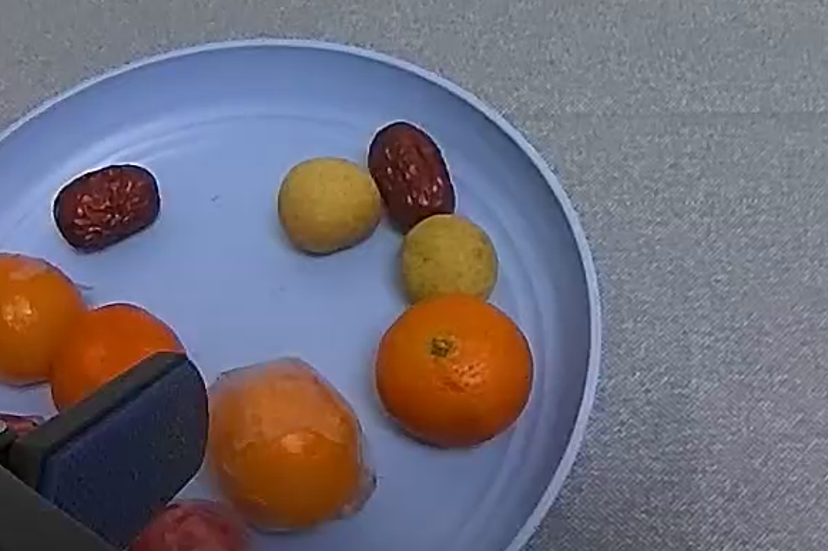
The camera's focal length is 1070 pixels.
In the comparison between the orange fruit at (x=456, y=362) and the plate at (x=218, y=118), the closer to the camera is the orange fruit.
